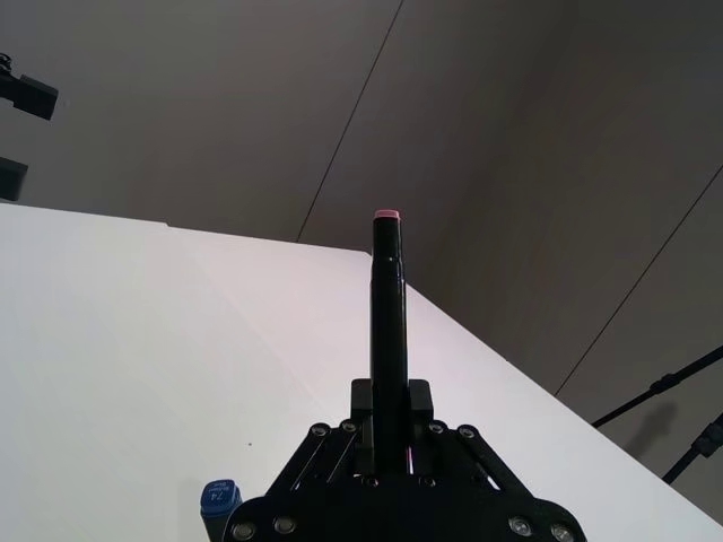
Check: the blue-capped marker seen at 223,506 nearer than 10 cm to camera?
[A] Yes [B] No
[B]
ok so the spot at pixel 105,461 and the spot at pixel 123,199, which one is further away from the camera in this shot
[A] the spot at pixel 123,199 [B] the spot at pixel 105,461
[A]
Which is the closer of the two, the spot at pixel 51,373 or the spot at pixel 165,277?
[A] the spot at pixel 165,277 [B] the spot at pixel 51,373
[B]
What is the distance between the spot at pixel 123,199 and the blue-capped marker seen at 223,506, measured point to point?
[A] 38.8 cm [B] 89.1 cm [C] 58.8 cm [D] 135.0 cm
[D]
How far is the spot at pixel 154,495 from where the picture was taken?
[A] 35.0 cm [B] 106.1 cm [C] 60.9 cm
[A]
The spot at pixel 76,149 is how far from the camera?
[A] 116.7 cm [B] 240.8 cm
[A]
